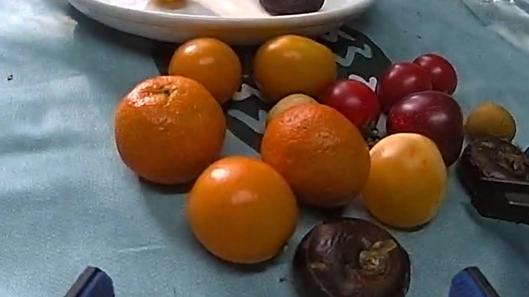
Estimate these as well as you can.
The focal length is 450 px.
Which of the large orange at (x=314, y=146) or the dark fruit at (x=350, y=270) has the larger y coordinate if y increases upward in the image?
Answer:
The large orange
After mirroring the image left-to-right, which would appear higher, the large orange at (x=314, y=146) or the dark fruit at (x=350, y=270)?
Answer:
The large orange
